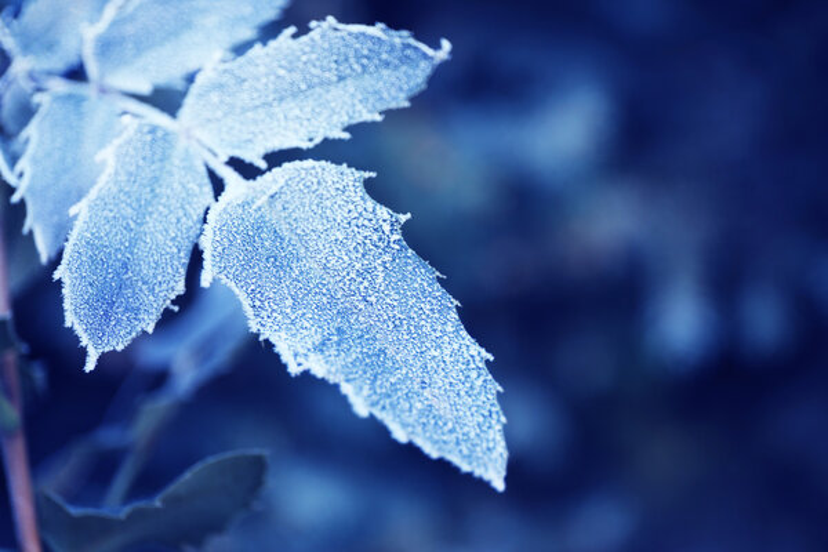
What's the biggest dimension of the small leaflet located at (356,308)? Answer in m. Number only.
0.050
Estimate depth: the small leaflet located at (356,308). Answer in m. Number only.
0.168
